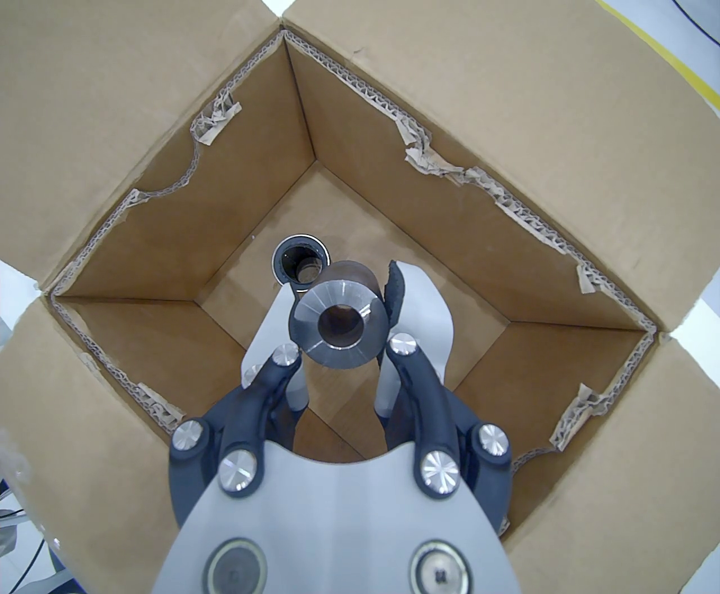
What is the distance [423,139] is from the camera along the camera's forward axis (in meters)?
0.158

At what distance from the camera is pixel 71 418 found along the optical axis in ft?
0.457

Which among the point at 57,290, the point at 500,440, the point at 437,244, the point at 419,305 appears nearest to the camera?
the point at 500,440

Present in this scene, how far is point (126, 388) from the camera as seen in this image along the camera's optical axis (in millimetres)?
148

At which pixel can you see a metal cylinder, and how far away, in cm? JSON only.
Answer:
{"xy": [340, 325], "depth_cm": 11.1}

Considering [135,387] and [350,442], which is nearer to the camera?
[135,387]

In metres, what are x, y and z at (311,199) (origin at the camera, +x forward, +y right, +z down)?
(0.305, -0.047, -0.097)

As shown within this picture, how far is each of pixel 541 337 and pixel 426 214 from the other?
0.482ft

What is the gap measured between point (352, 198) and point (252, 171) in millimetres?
113

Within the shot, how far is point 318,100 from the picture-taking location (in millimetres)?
199

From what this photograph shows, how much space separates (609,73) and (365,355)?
0.206m

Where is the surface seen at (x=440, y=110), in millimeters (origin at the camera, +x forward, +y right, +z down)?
(147, 50, -99)

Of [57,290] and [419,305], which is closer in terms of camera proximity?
[419,305]

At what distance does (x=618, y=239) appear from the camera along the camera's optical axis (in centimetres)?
13.7

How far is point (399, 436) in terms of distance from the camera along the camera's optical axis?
0.260 feet

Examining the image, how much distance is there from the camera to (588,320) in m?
0.179

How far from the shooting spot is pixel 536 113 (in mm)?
140

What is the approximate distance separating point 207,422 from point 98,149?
171 millimetres

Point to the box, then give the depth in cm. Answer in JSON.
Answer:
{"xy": [167, 242], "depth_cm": 20.7}
